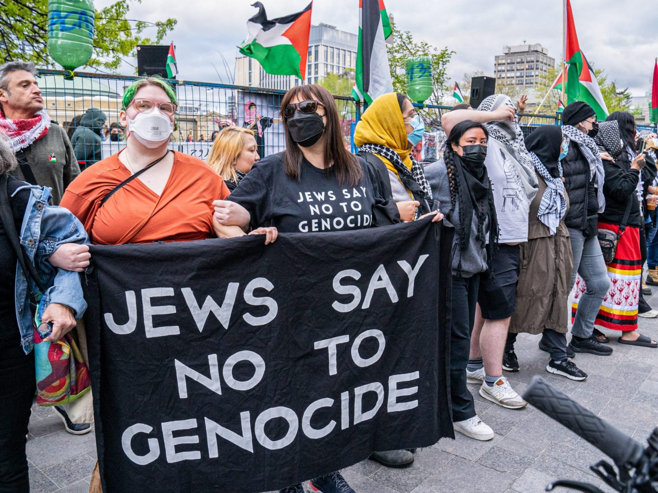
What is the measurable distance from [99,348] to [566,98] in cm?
659

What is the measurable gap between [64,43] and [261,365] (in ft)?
15.9

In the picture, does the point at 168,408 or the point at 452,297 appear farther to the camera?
the point at 452,297

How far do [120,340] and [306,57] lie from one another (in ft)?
14.2

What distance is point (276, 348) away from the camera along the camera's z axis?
7.80ft

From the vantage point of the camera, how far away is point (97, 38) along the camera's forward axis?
1139cm

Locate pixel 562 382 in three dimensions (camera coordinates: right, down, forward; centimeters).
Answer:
(183, 106, 425)

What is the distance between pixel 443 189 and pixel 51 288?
224 centimetres

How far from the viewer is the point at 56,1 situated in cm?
590

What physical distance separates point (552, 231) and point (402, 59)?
657 inches

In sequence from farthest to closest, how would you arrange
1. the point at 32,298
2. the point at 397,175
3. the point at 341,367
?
1. the point at 397,175
2. the point at 341,367
3. the point at 32,298

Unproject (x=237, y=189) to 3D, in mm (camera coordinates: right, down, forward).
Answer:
(-422, -262, 2523)

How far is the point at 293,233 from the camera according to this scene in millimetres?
2371

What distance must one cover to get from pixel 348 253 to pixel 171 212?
0.79 metres

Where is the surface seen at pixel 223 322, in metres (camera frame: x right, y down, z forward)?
(-0.44, 0.31, 2.28)

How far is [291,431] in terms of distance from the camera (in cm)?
243

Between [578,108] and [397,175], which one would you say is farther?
[578,108]

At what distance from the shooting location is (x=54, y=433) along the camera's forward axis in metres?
3.47

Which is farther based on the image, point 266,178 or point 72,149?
point 72,149

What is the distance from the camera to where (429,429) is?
2771 mm

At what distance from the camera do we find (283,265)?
2363mm

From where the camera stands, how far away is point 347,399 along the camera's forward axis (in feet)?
8.36

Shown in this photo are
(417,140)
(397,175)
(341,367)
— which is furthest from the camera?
(417,140)
